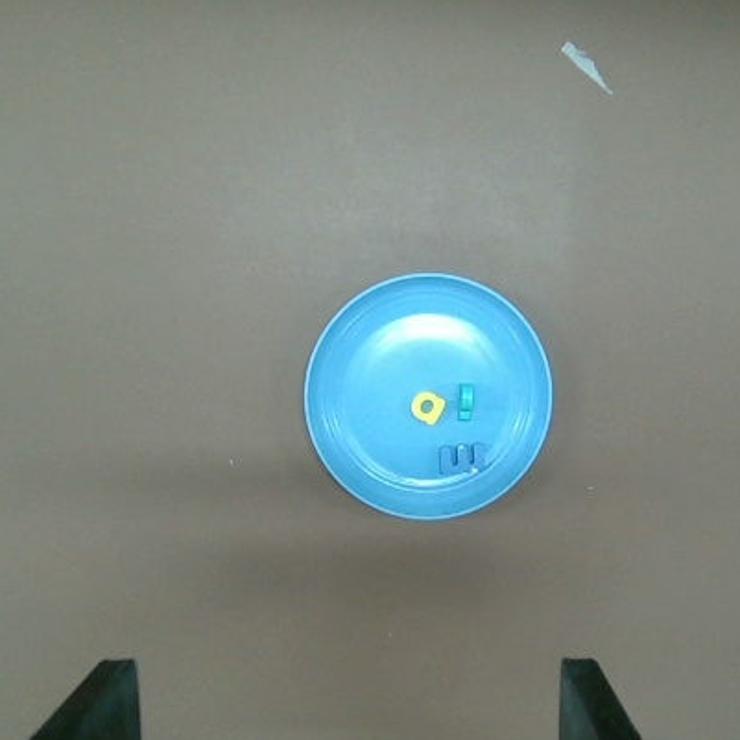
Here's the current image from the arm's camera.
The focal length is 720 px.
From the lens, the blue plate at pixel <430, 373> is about 58.7 cm away.
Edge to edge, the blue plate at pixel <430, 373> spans 19.6 cm.
